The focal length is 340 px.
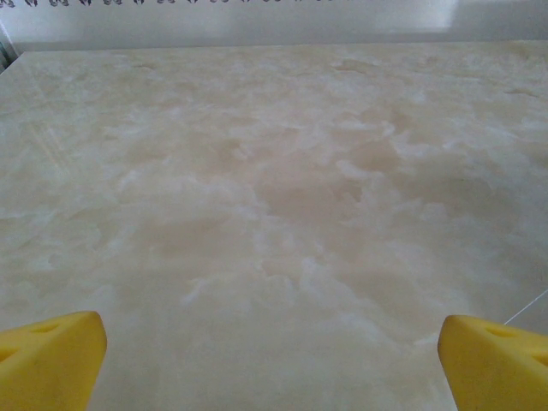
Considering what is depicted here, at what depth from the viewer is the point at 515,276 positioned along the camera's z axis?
0.594 feet

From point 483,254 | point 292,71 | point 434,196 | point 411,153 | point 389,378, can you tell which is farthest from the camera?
point 292,71

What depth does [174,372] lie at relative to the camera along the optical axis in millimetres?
151

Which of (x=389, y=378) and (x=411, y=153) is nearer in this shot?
(x=389, y=378)

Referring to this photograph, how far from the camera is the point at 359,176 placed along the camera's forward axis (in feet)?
0.77

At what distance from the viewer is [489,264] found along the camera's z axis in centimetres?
18.7

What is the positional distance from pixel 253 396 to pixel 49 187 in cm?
19.6

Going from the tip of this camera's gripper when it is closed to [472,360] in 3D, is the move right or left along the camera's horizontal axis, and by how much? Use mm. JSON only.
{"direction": "right", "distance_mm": 48}

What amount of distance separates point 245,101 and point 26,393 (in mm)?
273

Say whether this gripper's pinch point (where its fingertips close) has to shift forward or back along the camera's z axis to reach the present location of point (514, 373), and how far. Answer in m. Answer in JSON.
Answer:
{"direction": "back", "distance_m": 0.027}

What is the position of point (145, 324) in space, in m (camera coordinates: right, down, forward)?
(-0.061, 0.058, 0.166)

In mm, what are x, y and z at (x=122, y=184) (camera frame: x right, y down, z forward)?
(-102, -17, 233)

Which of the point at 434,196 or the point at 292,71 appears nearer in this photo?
the point at 434,196

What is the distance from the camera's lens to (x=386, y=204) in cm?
21.8

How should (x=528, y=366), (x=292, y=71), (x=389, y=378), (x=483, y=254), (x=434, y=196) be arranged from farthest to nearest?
(x=292, y=71), (x=434, y=196), (x=483, y=254), (x=389, y=378), (x=528, y=366)

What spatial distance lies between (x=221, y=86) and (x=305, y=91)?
0.264 feet

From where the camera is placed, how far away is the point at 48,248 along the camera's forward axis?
0.20m

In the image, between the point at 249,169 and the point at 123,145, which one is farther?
the point at 123,145

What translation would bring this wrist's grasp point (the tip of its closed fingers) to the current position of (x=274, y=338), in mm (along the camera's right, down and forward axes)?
(2, 28, 67)

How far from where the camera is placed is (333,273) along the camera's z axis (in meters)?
0.18

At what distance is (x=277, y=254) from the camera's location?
0.634 ft

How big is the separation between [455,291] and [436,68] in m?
0.26

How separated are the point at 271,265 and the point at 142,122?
17.8cm

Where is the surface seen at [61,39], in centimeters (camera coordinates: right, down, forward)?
(-24.8, -20.1, 39.8)

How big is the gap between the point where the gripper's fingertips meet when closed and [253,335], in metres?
0.07

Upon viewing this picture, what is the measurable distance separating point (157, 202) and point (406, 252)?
0.16 metres

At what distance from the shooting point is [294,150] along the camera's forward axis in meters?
0.26
